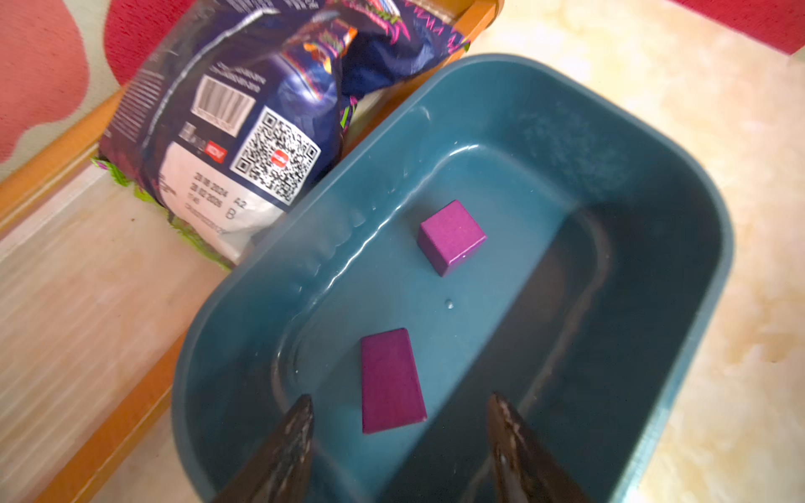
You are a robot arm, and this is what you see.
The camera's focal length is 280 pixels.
Which way is the teal storage bin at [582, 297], left or right of the gripper jaws?
right
The distance from the gripper fingertips to the purple brick at [390, 379] is what (cm)?
~4.9 cm
Guess how far the teal storage bin is from the lens. Give it in cm.
~18.0 cm
